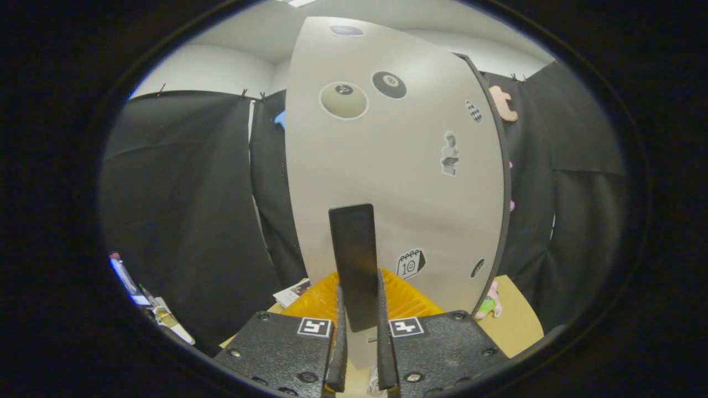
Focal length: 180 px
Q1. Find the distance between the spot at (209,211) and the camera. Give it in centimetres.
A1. Around 68.4 cm.

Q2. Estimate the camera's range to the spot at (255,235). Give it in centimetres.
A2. Around 89.5 cm.

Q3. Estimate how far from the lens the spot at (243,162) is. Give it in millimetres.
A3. Around 861 mm.

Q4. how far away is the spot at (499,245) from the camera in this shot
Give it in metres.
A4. Around 0.281 m.

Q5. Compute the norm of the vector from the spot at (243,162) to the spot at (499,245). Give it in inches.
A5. Around 47.3 in.

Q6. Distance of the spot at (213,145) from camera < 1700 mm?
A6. Yes.

